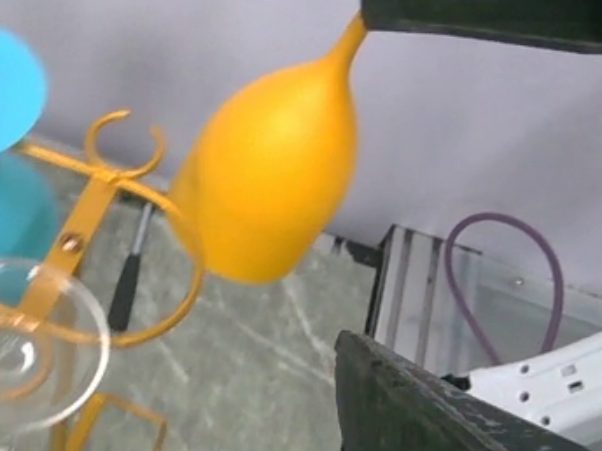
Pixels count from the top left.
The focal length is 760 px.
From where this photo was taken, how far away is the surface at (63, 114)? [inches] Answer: approx. 31.0 inches
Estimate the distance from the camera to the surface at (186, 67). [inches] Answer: approx. 28.2 inches
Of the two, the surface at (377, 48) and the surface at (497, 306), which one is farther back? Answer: the surface at (497, 306)
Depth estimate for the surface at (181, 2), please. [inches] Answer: approx. 26.3 inches
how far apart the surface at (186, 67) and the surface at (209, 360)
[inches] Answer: approx. 10.9 inches
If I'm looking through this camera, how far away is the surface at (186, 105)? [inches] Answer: approx. 29.5 inches
